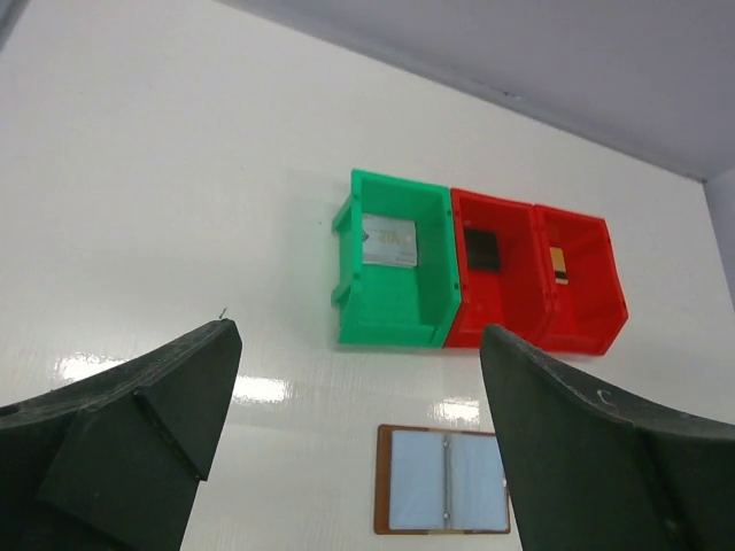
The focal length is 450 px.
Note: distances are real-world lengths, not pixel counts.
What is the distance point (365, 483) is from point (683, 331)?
1.870 feet

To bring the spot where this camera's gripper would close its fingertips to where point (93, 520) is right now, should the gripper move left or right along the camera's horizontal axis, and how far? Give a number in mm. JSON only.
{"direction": "left", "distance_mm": 42}

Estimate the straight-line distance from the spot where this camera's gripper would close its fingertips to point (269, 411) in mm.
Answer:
328

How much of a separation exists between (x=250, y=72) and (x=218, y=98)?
0.06 meters

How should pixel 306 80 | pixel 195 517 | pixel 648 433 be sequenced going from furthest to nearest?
pixel 306 80, pixel 195 517, pixel 648 433

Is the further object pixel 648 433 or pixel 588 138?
pixel 588 138

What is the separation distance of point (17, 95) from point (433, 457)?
576mm

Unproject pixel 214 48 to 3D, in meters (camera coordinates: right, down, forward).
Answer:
(-0.202, -0.294, 0.567)

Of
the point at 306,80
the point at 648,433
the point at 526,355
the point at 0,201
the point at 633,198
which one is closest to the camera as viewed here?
the point at 648,433

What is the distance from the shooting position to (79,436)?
0.07 meters

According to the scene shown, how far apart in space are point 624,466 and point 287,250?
0.47m

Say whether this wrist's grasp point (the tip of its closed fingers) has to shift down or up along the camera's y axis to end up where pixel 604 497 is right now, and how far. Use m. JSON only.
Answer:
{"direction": "down", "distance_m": 0.017}

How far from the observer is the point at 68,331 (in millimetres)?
404

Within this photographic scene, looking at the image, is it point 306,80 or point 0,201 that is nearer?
point 0,201

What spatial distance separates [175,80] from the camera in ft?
1.74

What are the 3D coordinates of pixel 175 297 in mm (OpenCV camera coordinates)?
(-197, 18, 446)

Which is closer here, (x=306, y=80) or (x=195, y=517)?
(x=195, y=517)

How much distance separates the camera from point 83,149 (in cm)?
46.5

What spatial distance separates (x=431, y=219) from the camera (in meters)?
0.53

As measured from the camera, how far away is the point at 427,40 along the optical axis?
0.67 meters

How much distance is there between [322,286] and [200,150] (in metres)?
0.21

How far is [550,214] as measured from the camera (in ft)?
1.86

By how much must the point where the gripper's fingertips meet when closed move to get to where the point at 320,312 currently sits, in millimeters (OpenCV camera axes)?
(-52, 20, 346)

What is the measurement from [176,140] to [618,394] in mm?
530

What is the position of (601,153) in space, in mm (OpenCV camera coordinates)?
(399, -221, 777)

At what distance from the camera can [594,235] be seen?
60.2cm

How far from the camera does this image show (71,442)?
67 mm
